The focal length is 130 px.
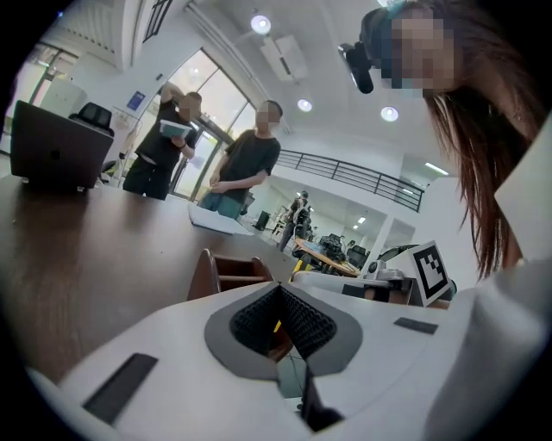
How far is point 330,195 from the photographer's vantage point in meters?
4.186

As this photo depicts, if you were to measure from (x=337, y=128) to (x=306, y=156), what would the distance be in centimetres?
173.9

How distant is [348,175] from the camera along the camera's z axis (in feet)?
12.782

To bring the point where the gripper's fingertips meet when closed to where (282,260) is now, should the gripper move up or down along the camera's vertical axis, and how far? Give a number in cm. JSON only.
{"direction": "down", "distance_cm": 15.7}

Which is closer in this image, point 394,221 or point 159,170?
point 159,170

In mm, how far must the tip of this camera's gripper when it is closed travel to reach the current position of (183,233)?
424

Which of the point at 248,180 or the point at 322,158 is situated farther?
the point at 322,158

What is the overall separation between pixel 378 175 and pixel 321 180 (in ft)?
6.221

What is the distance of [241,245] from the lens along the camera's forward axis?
0.564 m

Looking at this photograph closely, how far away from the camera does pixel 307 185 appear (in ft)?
14.644

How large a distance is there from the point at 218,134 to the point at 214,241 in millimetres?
4598

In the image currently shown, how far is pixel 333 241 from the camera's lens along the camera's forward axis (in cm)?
151.0

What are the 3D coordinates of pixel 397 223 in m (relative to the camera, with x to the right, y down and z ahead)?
(3.638, 0.142, 3.144)

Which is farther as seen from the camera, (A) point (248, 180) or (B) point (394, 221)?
(B) point (394, 221)

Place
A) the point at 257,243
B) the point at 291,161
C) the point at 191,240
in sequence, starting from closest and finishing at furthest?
the point at 191,240
the point at 257,243
the point at 291,161

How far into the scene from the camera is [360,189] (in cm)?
355.8

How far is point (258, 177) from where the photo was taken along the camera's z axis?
3.443 feet

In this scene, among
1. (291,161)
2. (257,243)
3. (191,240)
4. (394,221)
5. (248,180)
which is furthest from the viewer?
(291,161)

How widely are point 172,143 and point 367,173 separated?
477.9 centimetres

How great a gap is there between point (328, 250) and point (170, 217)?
4.842 feet

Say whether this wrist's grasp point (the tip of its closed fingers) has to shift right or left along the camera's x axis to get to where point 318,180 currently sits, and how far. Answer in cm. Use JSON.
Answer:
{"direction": "right", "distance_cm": 140.5}

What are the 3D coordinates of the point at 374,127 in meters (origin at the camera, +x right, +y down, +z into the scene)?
(3.592, -3.417, 3.548)

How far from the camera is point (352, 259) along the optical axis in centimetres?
279.4

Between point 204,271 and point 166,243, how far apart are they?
0.248 meters

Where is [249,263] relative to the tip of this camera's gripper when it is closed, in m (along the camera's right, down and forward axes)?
(-0.057, 0.024, 0.107)

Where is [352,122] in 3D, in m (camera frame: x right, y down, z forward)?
(2.876, -3.726, 3.934)

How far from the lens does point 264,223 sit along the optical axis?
6576 mm
